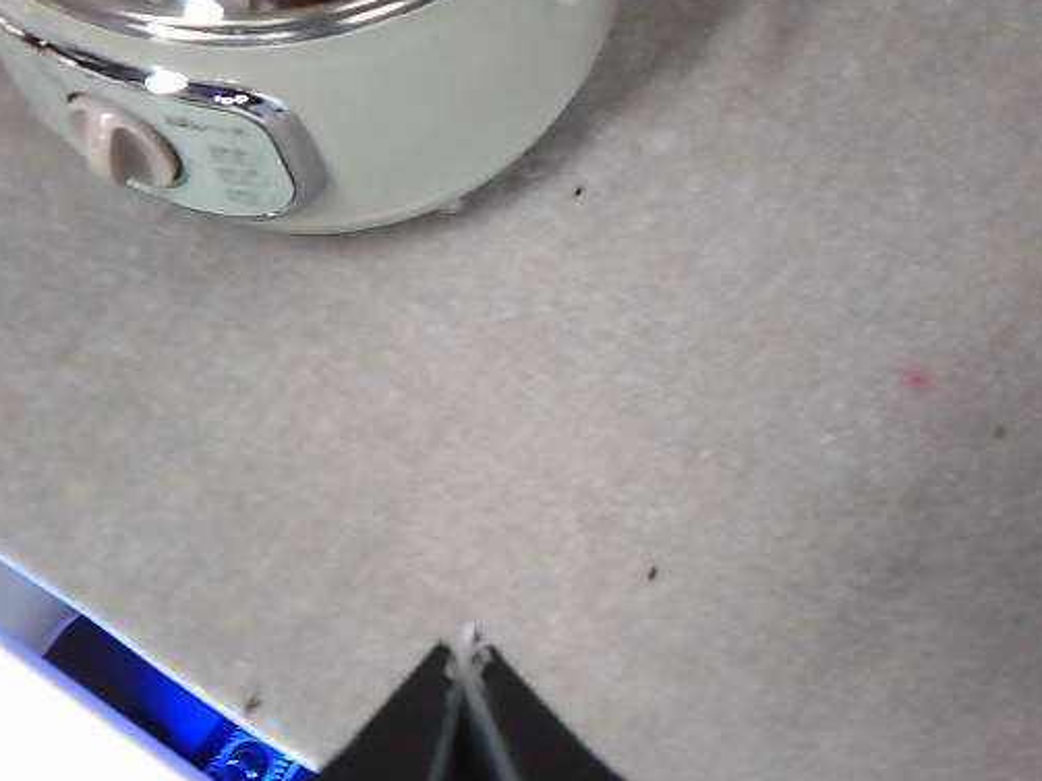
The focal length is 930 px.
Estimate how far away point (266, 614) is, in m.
0.370
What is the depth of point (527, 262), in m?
0.396
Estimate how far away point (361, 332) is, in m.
0.393
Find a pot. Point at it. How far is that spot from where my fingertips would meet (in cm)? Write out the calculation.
Where the fingertips would meet: pixel (479, 708), depth ≈ 12.3 cm
Pot: pixel (417, 114), depth ≈ 31.7 cm
Forward = object depth − fingertip depth = 31.7 − 12.3 = 19.4 cm
Right of the fingertips ≈ -2.0 cm
Down from the fingertips ≈ -15.5 cm
Distance = √(forward² + right² + down²) = √(19.4² + (-2.0)² + (-15.5)²) = 24.9 cm
